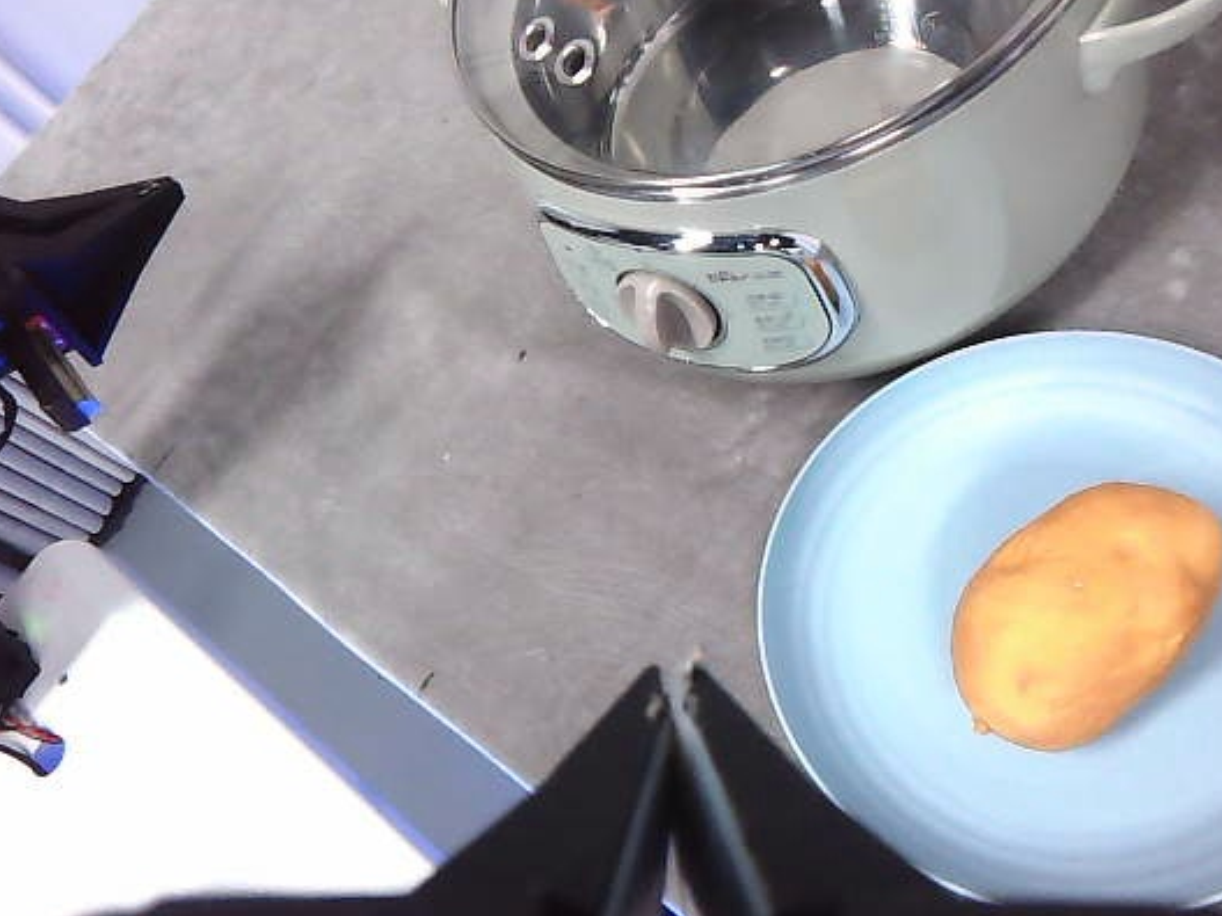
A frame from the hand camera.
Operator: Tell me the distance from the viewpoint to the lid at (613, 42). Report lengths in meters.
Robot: 0.452m or so.
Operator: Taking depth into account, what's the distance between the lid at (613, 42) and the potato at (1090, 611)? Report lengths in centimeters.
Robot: Around 30.9cm, point to point.
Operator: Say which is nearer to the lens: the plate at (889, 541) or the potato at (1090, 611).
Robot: The potato.
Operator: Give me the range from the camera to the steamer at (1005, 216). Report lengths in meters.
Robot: Close to 0.347m.
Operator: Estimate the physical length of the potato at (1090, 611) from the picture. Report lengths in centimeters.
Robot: I make the potato at (1090, 611) about 9.4cm.
